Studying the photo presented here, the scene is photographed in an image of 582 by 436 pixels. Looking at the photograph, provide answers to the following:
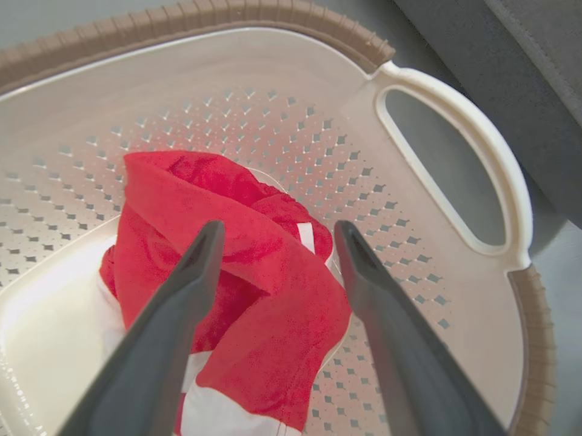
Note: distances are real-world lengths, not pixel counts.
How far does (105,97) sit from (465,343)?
0.215 meters

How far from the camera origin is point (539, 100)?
0.245 meters

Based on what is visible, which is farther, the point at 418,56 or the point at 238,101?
the point at 418,56

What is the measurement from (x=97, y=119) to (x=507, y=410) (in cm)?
23.3

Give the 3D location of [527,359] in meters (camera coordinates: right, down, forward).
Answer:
(0.099, 0.059, 0.121)

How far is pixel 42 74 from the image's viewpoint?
0.113 meters

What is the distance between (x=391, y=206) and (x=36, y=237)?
226 millimetres

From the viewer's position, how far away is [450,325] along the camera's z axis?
15.3cm

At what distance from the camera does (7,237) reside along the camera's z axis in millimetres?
172

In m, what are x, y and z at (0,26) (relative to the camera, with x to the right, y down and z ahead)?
(-0.255, -0.168, 0.236)

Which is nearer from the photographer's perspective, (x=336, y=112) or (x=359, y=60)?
(x=359, y=60)

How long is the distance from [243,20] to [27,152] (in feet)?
0.402

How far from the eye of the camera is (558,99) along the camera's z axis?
0.761 feet

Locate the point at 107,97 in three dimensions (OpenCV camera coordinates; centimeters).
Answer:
(-9.1, -6.0, 14.2)

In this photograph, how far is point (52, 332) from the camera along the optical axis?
0.669ft

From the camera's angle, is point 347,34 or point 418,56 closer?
point 347,34

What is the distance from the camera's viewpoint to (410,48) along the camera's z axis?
341 millimetres

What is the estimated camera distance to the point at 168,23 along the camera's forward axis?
0.407ft

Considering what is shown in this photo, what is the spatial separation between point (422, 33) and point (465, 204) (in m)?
0.196

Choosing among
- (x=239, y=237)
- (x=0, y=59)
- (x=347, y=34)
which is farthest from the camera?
(x=239, y=237)

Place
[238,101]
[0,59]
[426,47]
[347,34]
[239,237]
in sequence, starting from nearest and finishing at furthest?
[0,59]
[347,34]
[239,237]
[238,101]
[426,47]

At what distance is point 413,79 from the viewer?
124 millimetres

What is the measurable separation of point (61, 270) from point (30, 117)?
13.1 cm
